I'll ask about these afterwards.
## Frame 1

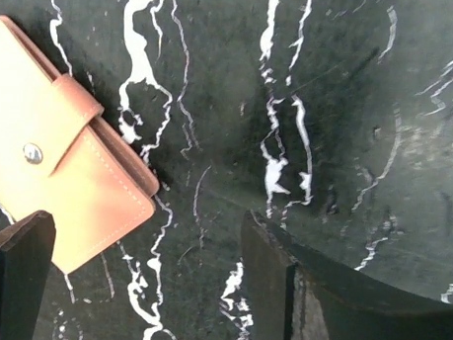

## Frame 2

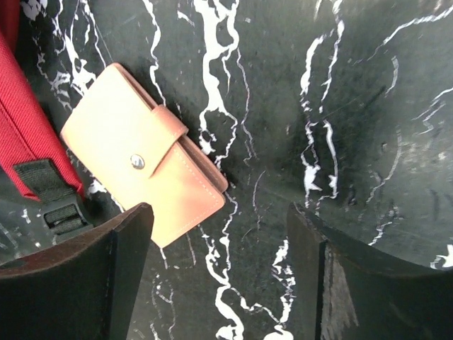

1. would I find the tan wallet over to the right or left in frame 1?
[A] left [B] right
A
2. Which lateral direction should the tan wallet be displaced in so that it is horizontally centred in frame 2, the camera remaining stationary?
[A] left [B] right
B
